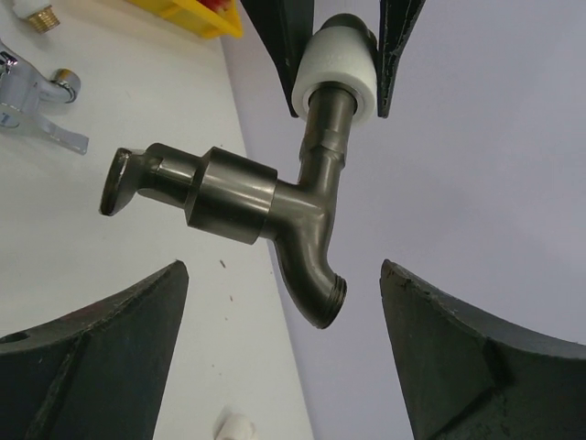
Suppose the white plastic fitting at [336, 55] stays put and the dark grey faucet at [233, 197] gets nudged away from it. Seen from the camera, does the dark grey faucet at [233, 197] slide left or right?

left

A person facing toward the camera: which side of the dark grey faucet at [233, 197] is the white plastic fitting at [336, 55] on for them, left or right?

left

